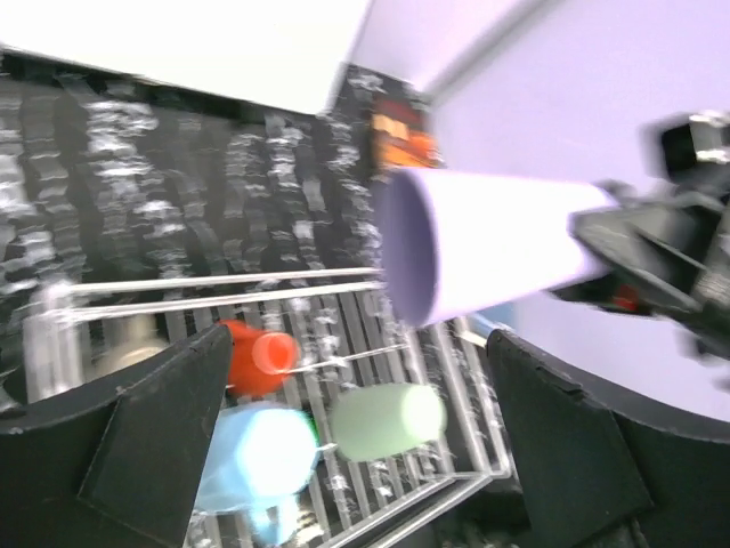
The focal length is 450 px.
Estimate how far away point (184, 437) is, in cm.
11.0
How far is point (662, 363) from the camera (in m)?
0.714
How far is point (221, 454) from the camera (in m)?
0.315
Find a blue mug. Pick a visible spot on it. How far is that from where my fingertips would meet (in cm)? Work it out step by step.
Where the fingertips would meet: at (360, 336), depth ≈ 14.9 cm
Blue mug: at (265, 451), depth ≈ 30.7 cm
Ahead = object depth - fingertip depth = 30.7 - 14.9 = 15.8 cm
Right of the fingertips ≈ -6.8 cm
Down from the fingertips ≈ 10.1 cm
Straight-line distance = √(ahead² + right² + down²) = √(15.8² + (-6.8)² + 10.1²) = 19.9 cm
